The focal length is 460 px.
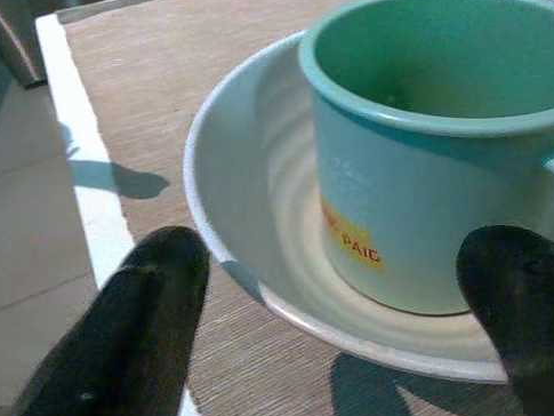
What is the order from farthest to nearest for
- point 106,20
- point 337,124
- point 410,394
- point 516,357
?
point 106,20
point 410,394
point 337,124
point 516,357

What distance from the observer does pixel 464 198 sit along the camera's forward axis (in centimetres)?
10.9

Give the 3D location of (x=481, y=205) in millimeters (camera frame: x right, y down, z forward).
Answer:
(50, -1, 111)

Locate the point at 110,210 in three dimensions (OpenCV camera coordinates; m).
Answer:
(-0.079, 0.001, 0.223)

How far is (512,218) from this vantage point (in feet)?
0.382

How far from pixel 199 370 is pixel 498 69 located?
0.143 metres

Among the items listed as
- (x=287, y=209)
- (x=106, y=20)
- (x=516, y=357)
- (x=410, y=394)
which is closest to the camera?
(x=516, y=357)

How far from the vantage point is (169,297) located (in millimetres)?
77

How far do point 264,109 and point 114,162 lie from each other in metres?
0.106

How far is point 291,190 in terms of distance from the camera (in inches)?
7.29

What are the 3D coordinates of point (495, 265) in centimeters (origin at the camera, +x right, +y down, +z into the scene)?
(4.2, 1.1, 8.6)

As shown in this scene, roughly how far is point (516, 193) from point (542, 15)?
60mm

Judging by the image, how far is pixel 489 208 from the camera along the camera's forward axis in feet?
0.367

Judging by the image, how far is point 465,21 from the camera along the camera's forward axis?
147 millimetres

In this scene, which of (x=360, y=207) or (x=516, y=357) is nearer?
(x=516, y=357)

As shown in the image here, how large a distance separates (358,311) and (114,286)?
0.098 metres

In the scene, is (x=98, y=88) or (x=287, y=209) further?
(x=98, y=88)

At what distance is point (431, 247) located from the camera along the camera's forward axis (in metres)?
0.123

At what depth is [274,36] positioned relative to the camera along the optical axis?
0.321 metres

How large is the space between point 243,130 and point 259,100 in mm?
16

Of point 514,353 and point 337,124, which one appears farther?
point 337,124

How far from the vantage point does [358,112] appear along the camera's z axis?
104mm

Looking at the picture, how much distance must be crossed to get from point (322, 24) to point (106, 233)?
0.135 meters
